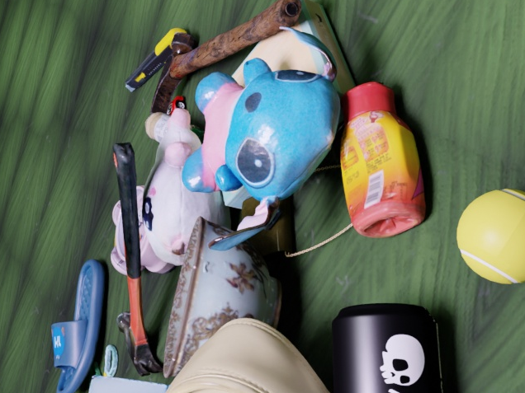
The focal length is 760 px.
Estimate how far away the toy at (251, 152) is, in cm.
72.0
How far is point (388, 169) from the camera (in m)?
0.635
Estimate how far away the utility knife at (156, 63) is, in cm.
112.8
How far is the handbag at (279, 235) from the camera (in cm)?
75.1
